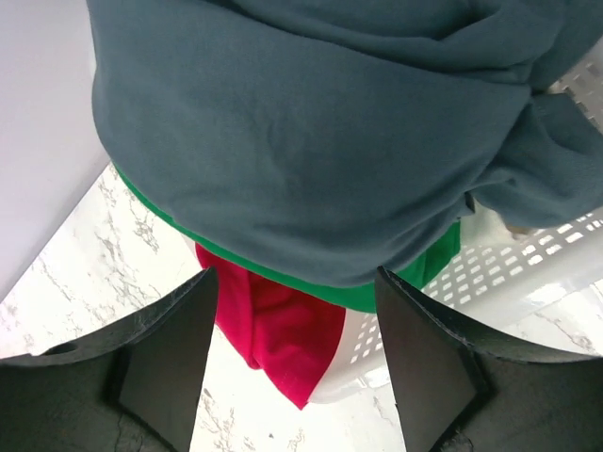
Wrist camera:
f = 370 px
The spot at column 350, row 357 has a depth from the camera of 24.3 centimeters.
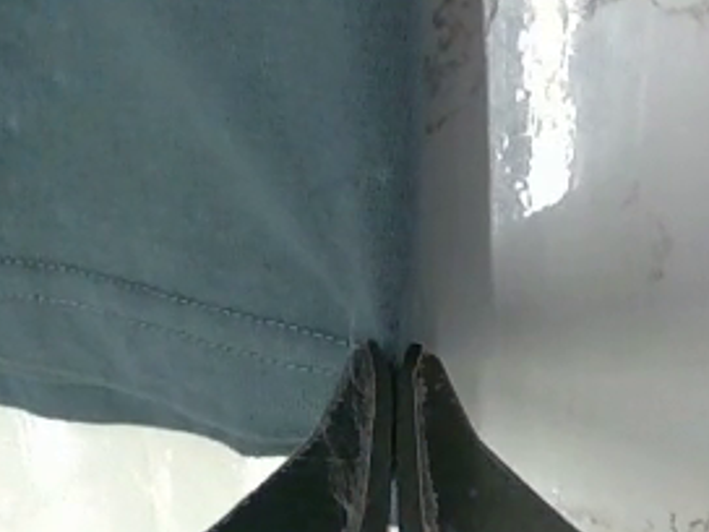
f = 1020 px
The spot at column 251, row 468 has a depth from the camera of 18.5 centimeters.
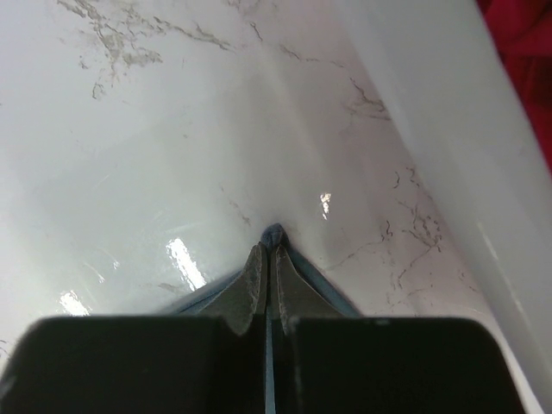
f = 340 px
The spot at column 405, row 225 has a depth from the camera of 15.2 centimeters.
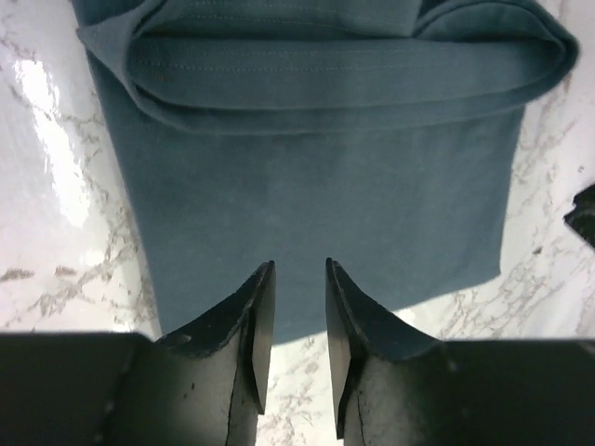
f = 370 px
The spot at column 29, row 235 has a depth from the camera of 16.4 centimeters.
